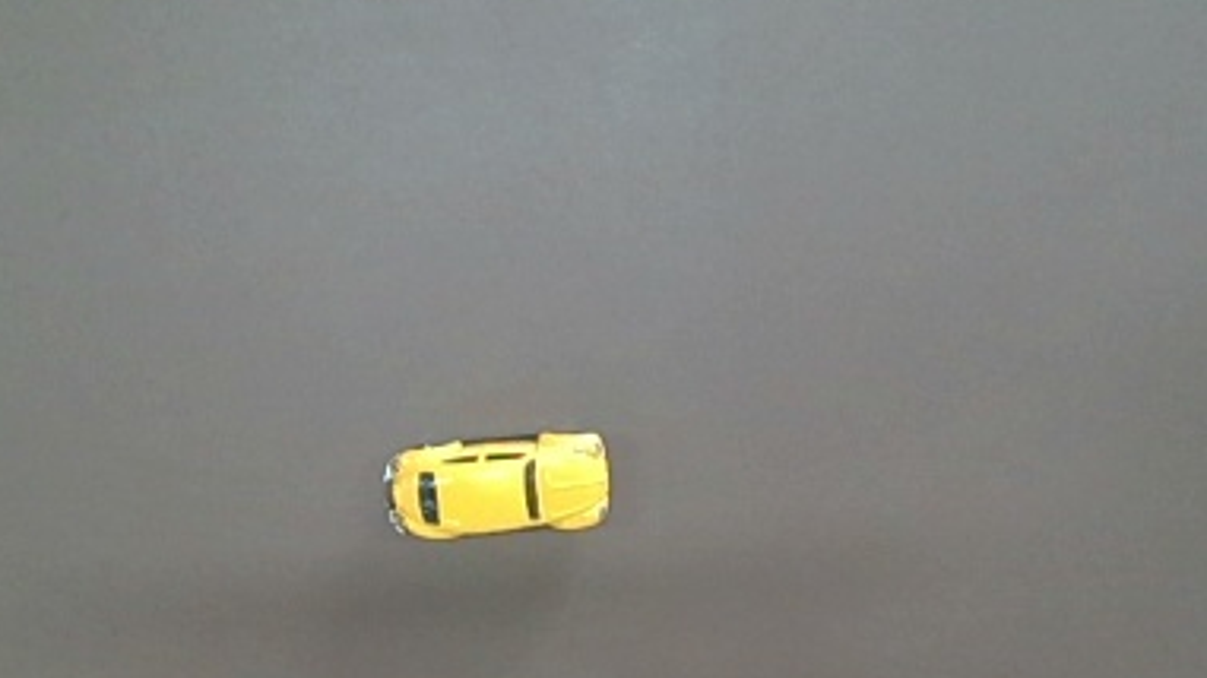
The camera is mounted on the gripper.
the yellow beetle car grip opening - 45 millimetres.
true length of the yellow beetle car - 106 millimetres.
